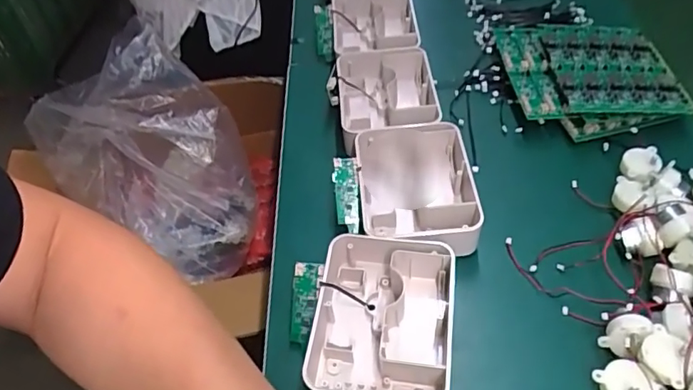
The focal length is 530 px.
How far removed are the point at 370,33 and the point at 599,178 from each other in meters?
0.322

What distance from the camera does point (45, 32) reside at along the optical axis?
1686mm

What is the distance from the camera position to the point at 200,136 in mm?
881

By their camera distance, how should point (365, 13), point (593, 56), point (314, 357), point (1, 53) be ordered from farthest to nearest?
point (1, 53) → point (365, 13) → point (593, 56) → point (314, 357)

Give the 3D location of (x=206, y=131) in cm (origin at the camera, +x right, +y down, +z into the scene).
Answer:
(-23.5, -10.6, 88.3)

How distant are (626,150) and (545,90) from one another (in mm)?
105

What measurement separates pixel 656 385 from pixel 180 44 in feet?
3.072

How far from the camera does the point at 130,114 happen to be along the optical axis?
85.5cm

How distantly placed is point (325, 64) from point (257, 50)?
39.5 cm

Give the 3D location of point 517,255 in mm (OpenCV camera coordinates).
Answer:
(147, 52, 451)

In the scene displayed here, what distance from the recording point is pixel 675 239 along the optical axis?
0.413m

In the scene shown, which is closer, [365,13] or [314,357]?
[314,357]

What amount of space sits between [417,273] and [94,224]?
0.243m

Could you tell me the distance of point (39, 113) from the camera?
896 mm

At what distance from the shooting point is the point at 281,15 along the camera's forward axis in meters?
1.001

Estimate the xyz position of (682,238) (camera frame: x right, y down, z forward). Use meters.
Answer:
(0.266, 0.035, 0.416)

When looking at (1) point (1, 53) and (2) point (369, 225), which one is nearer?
(2) point (369, 225)

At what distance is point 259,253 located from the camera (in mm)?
1003

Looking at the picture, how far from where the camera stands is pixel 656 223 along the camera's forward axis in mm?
418

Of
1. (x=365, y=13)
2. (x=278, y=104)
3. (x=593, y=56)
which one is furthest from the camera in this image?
(x=278, y=104)

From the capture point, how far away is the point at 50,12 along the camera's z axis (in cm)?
166.6

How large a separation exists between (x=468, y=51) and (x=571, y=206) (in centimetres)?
27.2

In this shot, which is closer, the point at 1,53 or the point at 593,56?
the point at 593,56
